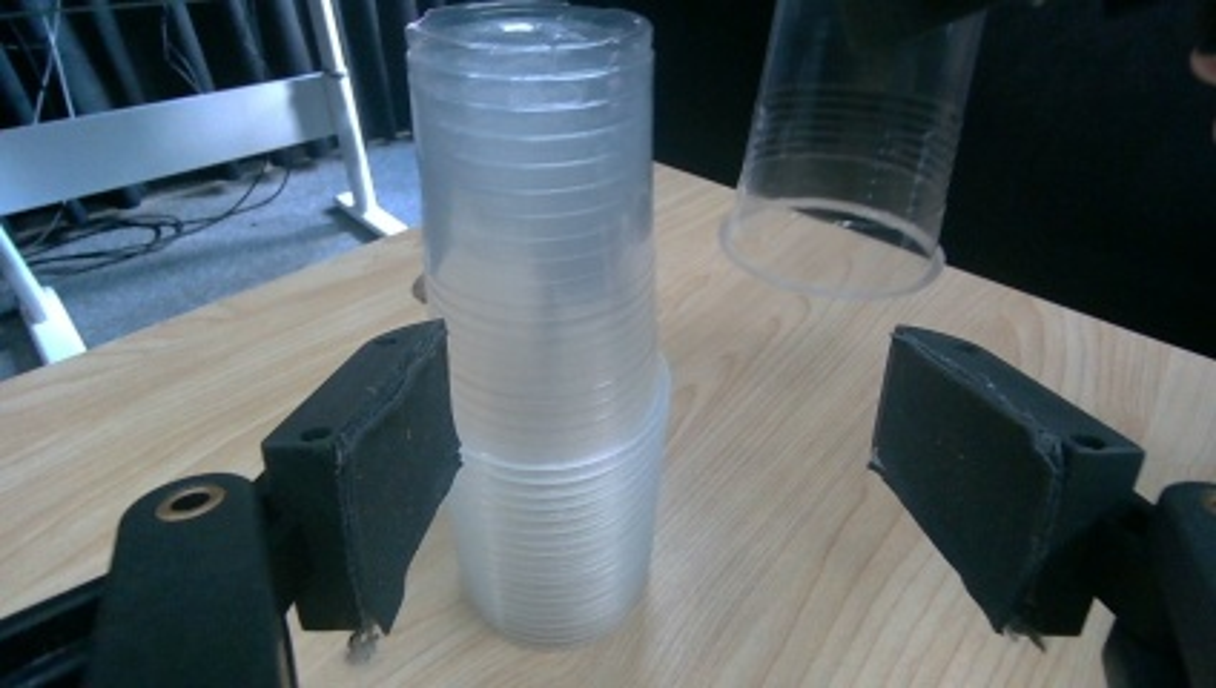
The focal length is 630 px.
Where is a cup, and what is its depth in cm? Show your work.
Position in the image: (833, 222)
Edges: (748, 132), (949, 165)
Size in pixels = sqrt((949 - 748)^2 + (165 - 132)^2) = 204 px
Physical size: about 5.2 cm
Depth = focal length * physical size / size in pixels = 630 * 5.2 / 204 = 16.1 cm
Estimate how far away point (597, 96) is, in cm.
12.1
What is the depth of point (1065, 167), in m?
0.967
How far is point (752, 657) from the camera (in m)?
0.209
